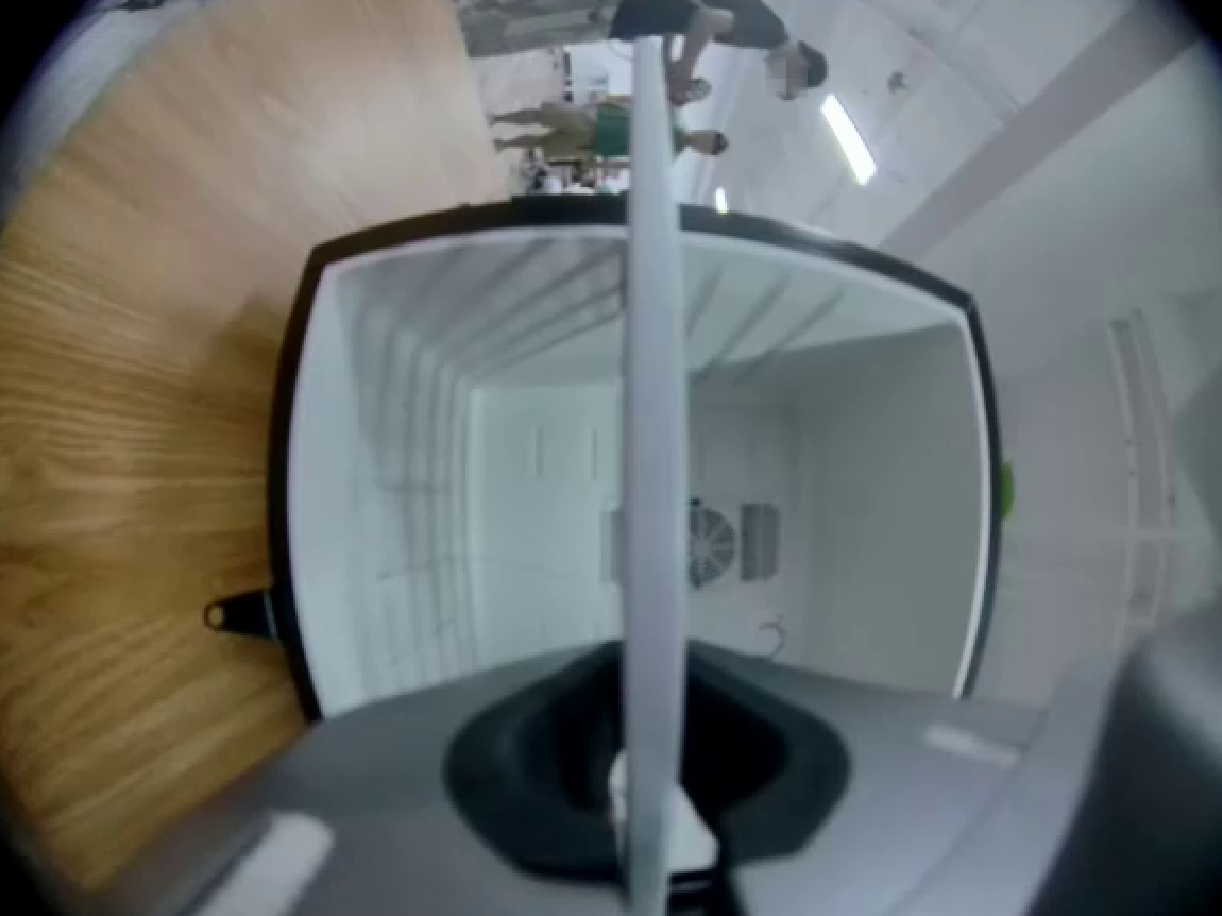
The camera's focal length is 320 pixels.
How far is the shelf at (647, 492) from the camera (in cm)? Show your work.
Physical size ≈ 1.5 cm
Opposite edges: (624, 492), (688, 493)
Size in the image = √((688 − 624)² + (493 − 492)²) = 64 px
Distance from the camera = focal length × physical size / size in the image = 320 × 1.5 / 64 = 7.5 cm
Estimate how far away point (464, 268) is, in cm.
14.1
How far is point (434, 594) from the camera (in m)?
0.245
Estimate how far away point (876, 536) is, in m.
0.238
